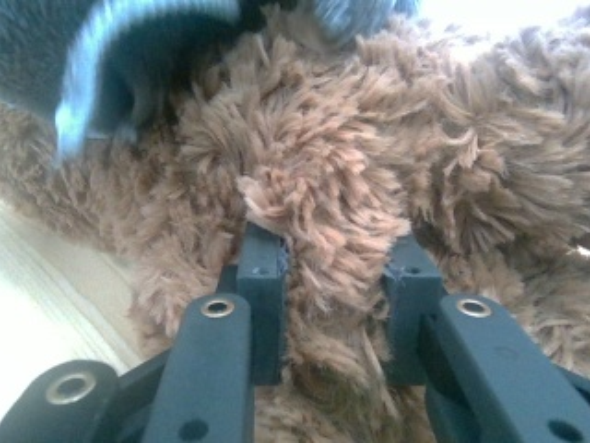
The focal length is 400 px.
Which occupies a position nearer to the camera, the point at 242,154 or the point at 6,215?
the point at 242,154

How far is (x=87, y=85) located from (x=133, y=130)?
0.026 meters

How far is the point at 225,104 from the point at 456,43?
5.5 centimetres

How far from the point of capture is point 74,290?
19.2 cm

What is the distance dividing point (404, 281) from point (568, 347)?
0.052 m

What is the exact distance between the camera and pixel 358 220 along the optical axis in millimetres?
85

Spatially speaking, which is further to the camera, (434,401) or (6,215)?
(6,215)

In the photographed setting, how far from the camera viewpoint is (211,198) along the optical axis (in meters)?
0.104

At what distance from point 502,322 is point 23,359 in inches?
7.33

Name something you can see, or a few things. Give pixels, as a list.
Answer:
- grey garment (109, 56)

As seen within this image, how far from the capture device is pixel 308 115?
90 mm

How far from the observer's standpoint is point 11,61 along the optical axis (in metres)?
0.098

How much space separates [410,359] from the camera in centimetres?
8.0

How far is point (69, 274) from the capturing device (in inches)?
7.86

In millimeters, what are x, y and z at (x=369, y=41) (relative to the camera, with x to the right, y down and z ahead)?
(17, -41, 92)

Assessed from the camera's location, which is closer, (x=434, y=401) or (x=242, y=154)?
(x=434, y=401)

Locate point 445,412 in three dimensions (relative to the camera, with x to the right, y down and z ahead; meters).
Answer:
(0.025, 0.032, 0.067)

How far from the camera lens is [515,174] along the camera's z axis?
89mm
